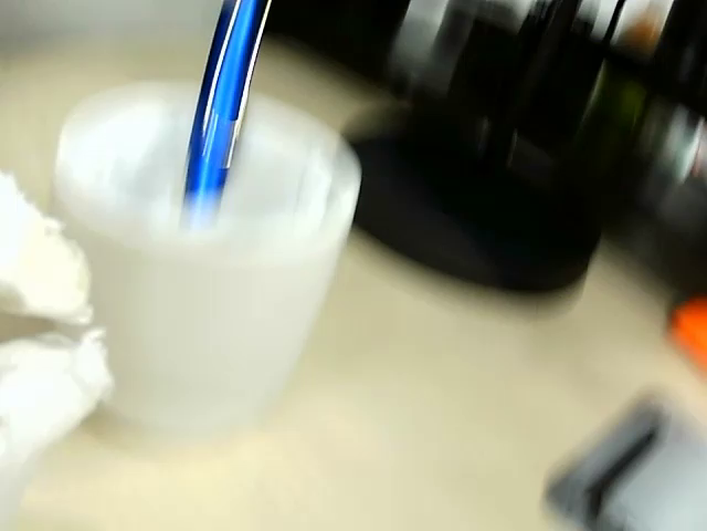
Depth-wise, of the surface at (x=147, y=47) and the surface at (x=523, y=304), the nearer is the surface at (x=523, y=304).
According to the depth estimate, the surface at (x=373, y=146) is 35 cm from the camera.
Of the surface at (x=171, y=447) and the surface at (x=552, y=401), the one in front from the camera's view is the surface at (x=171, y=447).
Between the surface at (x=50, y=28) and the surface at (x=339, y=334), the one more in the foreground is the surface at (x=339, y=334).
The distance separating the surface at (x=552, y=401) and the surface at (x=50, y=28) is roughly 43 cm.
